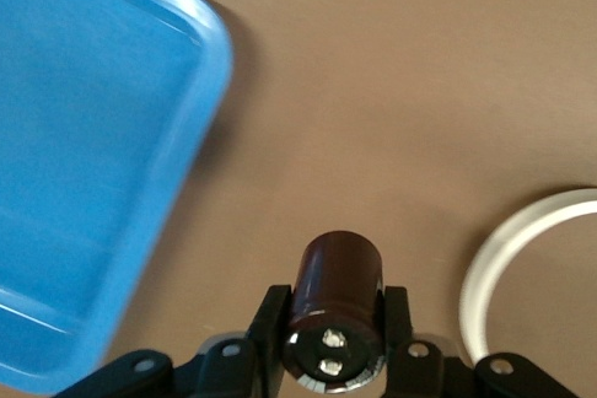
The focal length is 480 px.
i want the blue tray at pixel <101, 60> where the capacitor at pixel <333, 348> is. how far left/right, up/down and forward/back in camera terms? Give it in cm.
14.6 cm right, 11.0 cm down, 14.2 cm back
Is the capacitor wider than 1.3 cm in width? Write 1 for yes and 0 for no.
1
